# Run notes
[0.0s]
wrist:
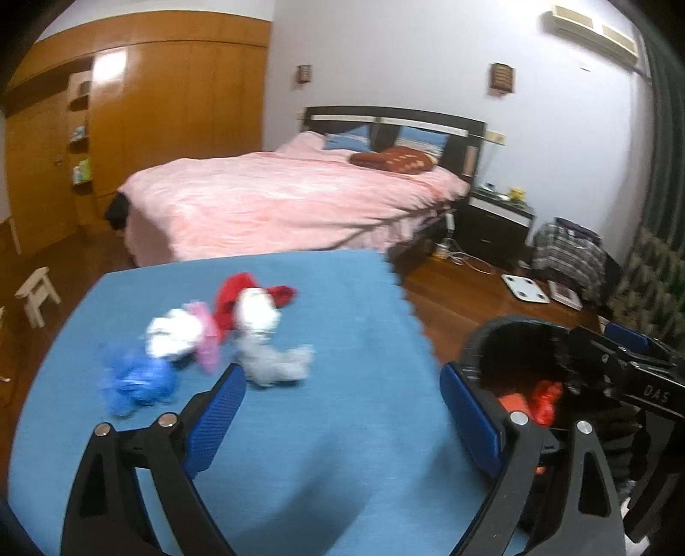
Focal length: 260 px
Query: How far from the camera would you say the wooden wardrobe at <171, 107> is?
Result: Around 187.0cm.
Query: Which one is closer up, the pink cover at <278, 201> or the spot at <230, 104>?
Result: The pink cover at <278, 201> is nearer.
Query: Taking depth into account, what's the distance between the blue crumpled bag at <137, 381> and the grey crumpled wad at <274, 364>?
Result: It's about 13.7cm.
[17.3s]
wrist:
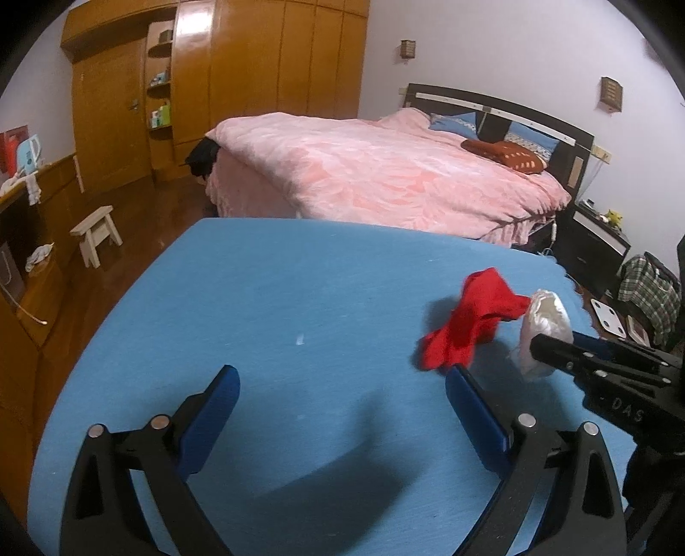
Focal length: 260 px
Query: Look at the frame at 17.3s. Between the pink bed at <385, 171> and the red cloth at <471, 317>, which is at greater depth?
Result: That's the pink bed.
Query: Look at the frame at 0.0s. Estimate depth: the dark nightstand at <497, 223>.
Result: It's about 154.1cm away.
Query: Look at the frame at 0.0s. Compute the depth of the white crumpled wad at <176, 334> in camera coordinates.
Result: Roughly 22.2cm from the viewpoint.
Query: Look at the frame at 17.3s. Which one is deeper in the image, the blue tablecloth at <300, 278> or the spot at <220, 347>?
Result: I think the blue tablecloth at <300, 278>.
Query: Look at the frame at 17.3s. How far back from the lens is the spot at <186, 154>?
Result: I'd estimate 208.3cm.
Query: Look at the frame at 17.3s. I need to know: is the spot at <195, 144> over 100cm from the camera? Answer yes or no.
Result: yes
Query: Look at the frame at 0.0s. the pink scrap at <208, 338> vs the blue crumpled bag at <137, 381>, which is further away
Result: The pink scrap sits farther back.
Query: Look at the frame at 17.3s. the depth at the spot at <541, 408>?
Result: It's 15.6cm away.
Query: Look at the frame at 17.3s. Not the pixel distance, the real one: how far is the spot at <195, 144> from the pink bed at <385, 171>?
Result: Estimated: 256.7cm.
